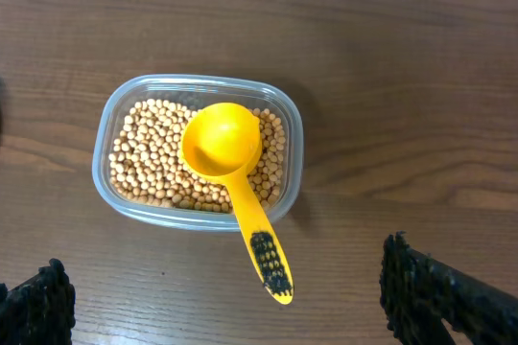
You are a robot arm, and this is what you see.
What planar move lines the claw up with the bowl located at (197, 91), no forward motion (cm)?
Left 1.6 cm / up 2.4 cm

how far do I still have to push forward to be even with the bowl located at (197, 91)
In cm, please.
~19.2 cm

What about the yellow scoop located at (221, 139), within 40 cm of the jaw tips?
Yes

